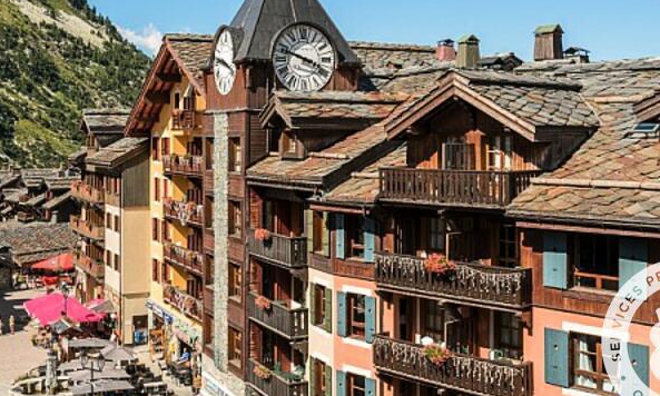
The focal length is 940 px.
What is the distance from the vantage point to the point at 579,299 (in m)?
22.7

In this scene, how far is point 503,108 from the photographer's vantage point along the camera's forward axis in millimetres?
24264

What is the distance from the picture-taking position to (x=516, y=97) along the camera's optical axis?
83.5 feet

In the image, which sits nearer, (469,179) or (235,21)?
(469,179)

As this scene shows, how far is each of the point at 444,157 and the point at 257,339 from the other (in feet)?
44.4

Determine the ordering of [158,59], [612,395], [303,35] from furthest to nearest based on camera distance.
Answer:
[158,59] → [303,35] → [612,395]

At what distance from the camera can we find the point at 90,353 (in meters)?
54.4

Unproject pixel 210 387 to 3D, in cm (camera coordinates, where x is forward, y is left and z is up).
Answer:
(4106, 519, -826)

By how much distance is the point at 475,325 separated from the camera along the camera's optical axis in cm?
2629

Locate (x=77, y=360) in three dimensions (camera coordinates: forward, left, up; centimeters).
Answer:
(4439, 1189, -767)

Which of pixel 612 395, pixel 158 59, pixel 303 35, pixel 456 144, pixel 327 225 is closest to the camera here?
pixel 612 395

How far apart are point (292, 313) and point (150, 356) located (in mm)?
23462

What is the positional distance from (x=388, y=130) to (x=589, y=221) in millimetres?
7731

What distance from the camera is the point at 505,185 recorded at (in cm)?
2388

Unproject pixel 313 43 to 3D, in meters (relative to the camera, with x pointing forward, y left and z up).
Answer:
(37.15, 0.66, 6.14)

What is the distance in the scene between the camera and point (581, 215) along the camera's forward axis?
21.8 meters

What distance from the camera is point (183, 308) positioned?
4824 cm

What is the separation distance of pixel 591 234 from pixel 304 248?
41.5 ft

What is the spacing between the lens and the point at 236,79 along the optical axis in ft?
121

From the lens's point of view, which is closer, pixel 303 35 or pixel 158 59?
pixel 303 35

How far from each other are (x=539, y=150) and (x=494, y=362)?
5.66m

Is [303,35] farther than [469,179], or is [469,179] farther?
[303,35]

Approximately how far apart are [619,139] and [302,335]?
524 inches
